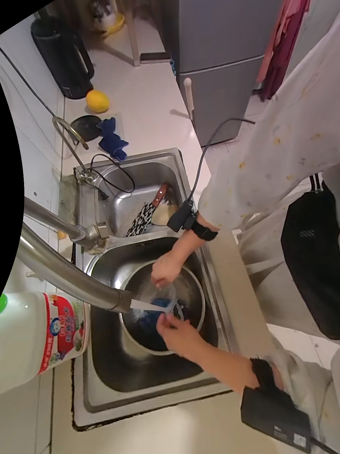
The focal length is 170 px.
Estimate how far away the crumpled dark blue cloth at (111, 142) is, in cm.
69.1
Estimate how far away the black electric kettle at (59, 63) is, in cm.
70.8
